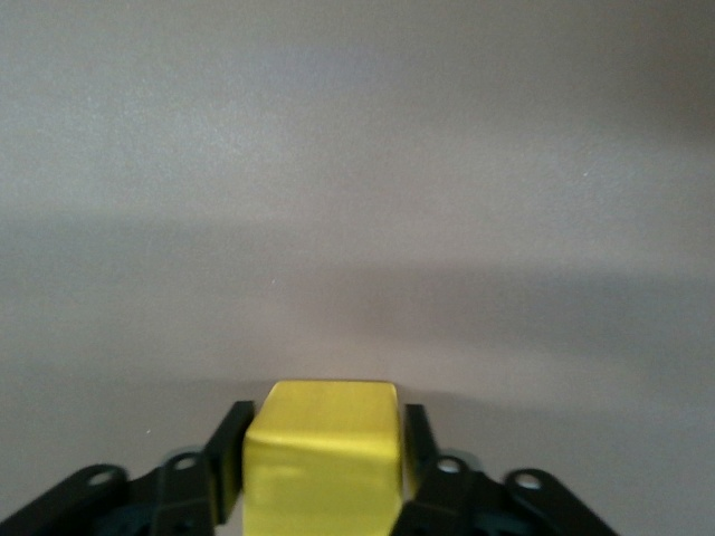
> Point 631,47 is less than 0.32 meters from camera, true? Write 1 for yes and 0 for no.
1
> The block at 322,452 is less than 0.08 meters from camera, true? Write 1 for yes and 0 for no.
0
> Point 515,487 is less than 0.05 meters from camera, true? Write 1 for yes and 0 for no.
0
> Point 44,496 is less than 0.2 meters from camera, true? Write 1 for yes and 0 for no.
1
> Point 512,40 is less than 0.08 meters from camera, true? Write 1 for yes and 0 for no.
0
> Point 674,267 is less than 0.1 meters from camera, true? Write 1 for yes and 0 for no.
0
